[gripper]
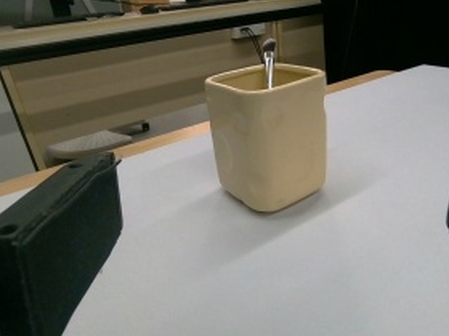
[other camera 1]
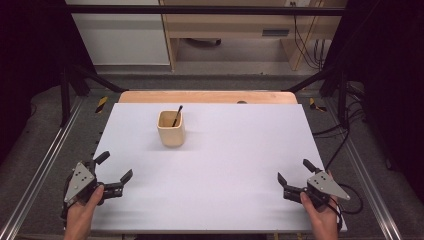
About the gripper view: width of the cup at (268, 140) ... 3.9 inches.
